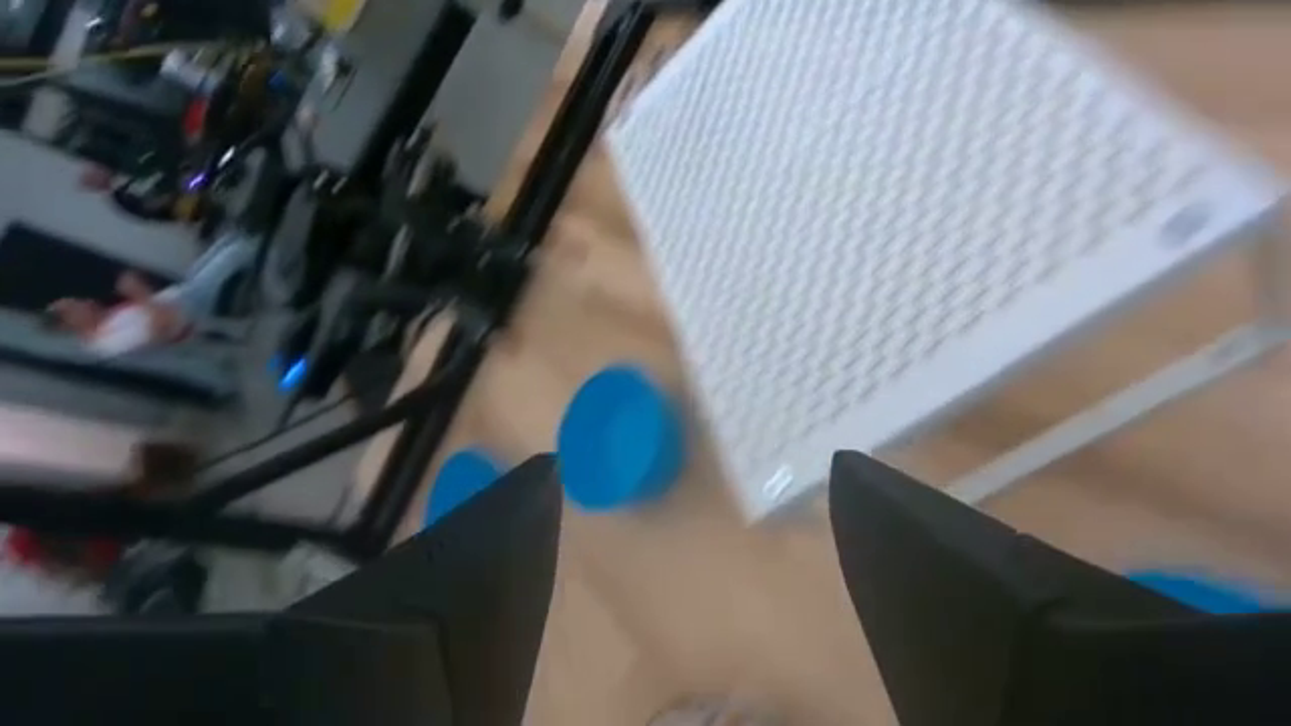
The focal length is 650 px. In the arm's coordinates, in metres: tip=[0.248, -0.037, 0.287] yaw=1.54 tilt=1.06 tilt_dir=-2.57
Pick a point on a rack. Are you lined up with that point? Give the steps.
Rack: pixel (949, 222)
Going straight down, the gripper lands at: (1027, 573)
Error right in the picture ≈ 0.003 m
Error up in the picture ≈ 0.142 m
Picture right, in the arm's axes = (cos(yaw), sin(yaw)) = (cos(1.54), sin(1.54)) = (0.031, 1.000)
Picture up, in the arm's axes = (-sin(yaw), cos(yaw)) = (-1.000, 0.031)
Move = error right × picture right + error up × picture up = 0.003 × (0.031, 1.000) + 0.142 × (-1.000, 0.031) = (-0.142, 0.007) m
Target = tip + move = (0.248, -0.037) + (-0.142, 0.007) = (0.106, -0.030) m
Distance to move = √((-0.142)² + 0.007²) = 0.142 m
Lined up (within 0.02 m)? 0.142 ≥ 0.02, so no
